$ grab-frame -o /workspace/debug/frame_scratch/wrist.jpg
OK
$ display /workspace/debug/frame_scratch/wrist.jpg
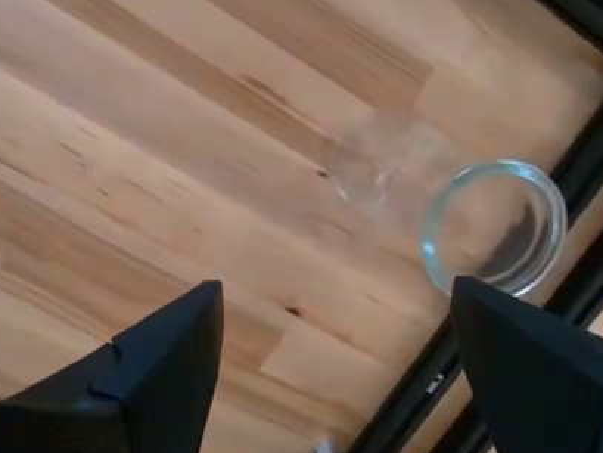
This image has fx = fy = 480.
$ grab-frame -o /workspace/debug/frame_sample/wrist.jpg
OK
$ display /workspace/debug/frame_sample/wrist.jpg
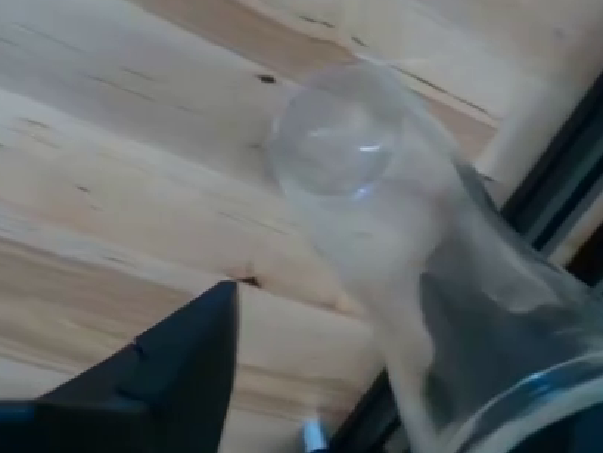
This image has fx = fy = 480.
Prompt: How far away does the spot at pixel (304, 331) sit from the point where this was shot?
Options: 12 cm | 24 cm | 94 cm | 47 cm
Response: 24 cm

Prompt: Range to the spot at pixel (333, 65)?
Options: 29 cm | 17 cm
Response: 17 cm

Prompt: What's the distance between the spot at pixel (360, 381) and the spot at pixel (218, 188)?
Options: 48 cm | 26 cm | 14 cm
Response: 14 cm

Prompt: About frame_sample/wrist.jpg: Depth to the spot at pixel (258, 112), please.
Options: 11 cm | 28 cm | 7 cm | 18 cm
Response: 18 cm

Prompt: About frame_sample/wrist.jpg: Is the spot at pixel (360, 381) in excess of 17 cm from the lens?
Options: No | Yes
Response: Yes

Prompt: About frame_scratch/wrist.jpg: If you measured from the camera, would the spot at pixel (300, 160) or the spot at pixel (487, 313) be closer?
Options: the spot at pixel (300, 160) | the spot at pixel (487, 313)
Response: the spot at pixel (487, 313)

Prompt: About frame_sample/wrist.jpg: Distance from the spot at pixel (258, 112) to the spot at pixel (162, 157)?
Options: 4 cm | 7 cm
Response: 4 cm

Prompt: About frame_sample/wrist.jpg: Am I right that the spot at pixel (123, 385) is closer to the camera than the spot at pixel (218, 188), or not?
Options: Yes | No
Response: Yes

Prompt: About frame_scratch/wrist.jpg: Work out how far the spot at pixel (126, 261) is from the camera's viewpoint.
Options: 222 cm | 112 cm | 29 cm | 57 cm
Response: 29 cm

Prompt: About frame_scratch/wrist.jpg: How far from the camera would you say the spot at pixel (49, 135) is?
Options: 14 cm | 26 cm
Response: 26 cm

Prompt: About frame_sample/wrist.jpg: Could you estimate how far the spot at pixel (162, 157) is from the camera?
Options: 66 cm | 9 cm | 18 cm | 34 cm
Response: 18 cm

